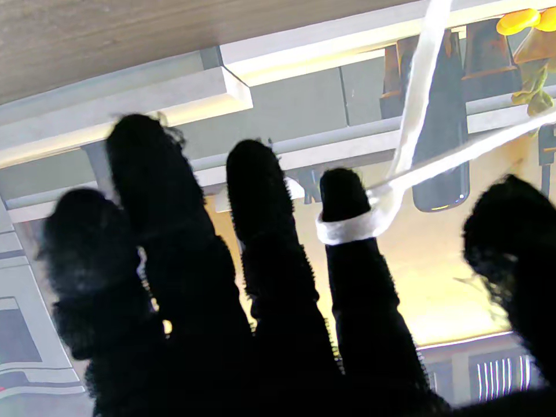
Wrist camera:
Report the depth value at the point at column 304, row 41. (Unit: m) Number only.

0.358

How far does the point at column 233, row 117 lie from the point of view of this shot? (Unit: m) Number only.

0.463

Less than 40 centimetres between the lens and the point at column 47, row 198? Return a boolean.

False

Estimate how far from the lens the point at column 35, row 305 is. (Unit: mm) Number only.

535

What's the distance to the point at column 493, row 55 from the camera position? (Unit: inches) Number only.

16.6

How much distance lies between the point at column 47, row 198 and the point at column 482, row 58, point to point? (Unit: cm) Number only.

67.1

